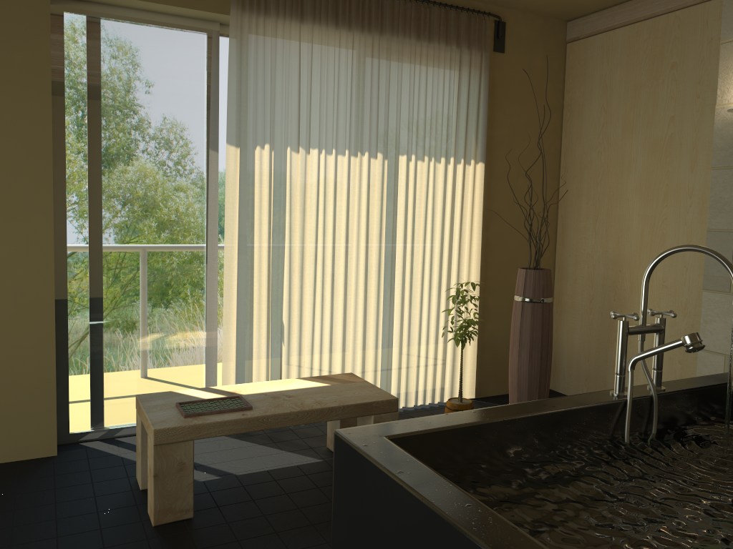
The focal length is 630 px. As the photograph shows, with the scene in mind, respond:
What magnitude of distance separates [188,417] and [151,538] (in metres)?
0.47

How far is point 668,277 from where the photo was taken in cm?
380

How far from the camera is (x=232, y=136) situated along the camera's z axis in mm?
3450

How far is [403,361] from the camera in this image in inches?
160

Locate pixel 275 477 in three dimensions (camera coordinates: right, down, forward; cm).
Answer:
(-44, 102, 303)

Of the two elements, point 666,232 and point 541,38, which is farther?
point 541,38

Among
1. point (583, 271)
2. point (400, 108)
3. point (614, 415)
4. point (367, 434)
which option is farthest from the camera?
point (583, 271)

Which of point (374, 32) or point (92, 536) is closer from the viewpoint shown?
point (92, 536)

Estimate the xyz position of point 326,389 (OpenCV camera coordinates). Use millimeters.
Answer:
(-195, 613, 3123)

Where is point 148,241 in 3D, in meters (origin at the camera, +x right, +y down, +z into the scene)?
(-1.20, -0.13, 3.50)

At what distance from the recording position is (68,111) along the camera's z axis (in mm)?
3264

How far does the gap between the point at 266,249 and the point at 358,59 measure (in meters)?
1.25

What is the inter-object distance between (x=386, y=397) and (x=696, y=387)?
140 centimetres

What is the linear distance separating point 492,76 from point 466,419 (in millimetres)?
3141

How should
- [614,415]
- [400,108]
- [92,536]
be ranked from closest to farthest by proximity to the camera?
[614,415] < [92,536] < [400,108]

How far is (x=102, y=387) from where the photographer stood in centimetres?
346

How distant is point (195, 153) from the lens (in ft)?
11.7

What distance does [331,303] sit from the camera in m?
3.82

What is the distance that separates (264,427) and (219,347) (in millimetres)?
1156

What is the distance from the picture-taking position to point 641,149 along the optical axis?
396 cm

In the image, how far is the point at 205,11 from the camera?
3.37 m

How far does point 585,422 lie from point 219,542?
148 cm

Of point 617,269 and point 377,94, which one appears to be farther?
point 617,269
